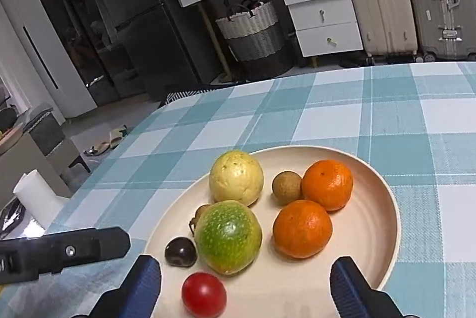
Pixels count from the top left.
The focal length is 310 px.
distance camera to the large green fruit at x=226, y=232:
0.21m
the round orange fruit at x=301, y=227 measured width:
0.04m
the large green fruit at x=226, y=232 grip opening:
0.05m
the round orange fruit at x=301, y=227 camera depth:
0.21m
